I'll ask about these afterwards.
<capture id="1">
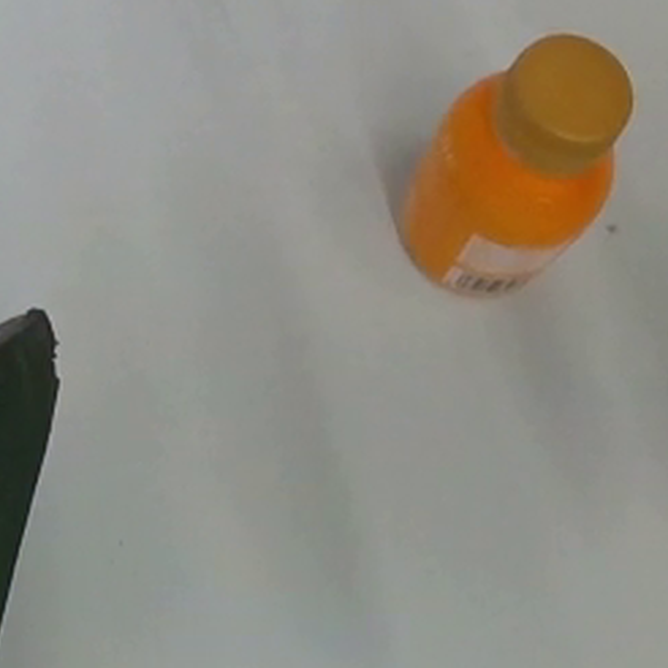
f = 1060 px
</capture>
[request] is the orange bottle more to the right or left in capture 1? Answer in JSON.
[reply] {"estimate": "right"}
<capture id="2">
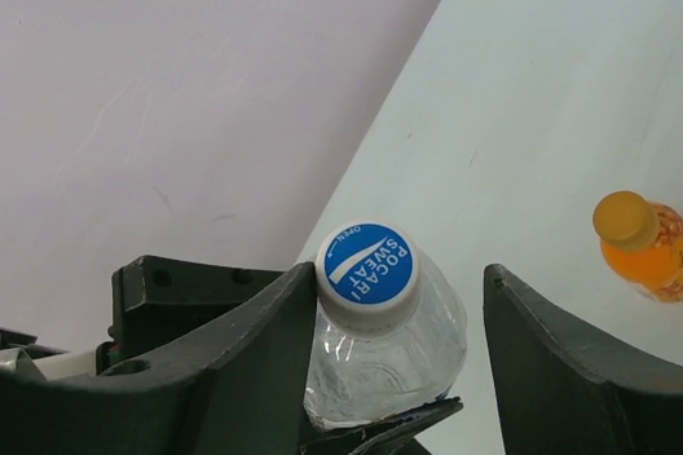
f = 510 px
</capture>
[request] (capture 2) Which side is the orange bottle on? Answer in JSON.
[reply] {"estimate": "right"}
